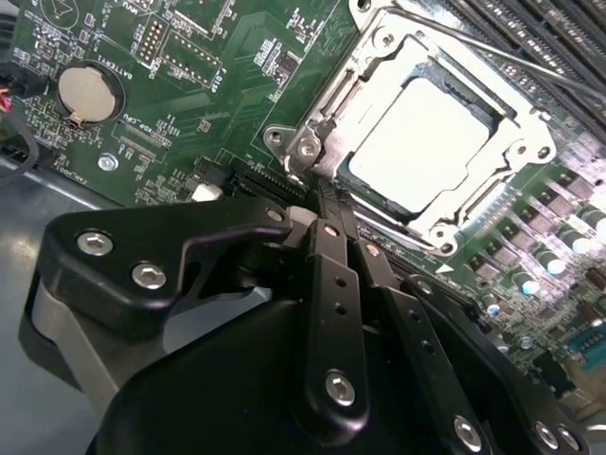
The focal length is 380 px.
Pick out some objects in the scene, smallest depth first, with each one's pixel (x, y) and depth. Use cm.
silver screw: [338, 386]; 6.3 cm
silver screw: [467, 433]; 6.5 cm
silver screw: [147, 275]; 7.0 cm
silver screw: [93, 244]; 7.0 cm
silver screw: [543, 432]; 7.7 cm
silver screw: [565, 434]; 8.0 cm
green circuit board: [200, 79]; 13.8 cm
black memory slot: [574, 104]; 14.0 cm
silver screw: [308, 147]; 14.5 cm
silver screw: [107, 161]; 15.1 cm
cylindrical capacitor: [596, 219]; 16.2 cm
cylindrical capacitor: [576, 241]; 16.5 cm
cylindrical capacitor: [554, 265]; 17.1 cm
cylindrical capacitor: [525, 282]; 17.6 cm
cylindrical capacitor: [589, 314]; 18.7 cm

